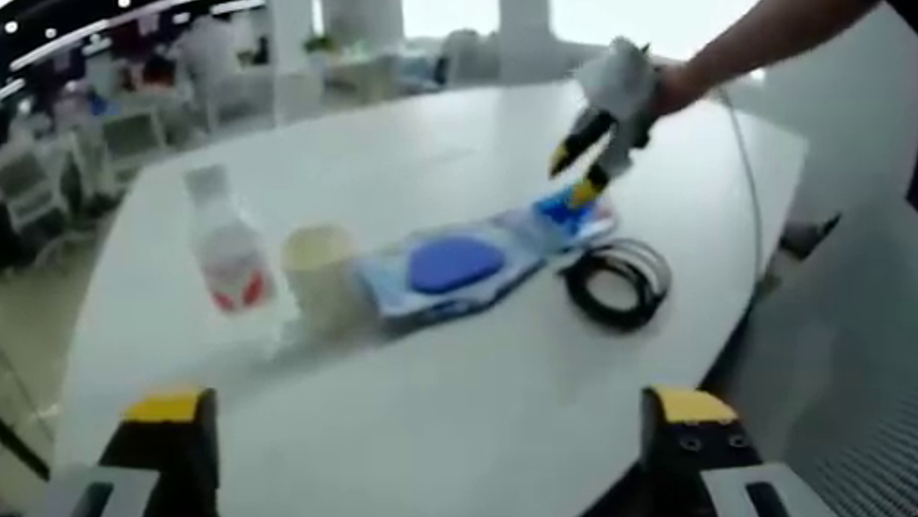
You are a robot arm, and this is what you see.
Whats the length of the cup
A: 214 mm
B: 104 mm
B
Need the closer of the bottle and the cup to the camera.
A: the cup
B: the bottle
B
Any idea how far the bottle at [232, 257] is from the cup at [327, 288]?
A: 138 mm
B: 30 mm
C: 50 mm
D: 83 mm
D
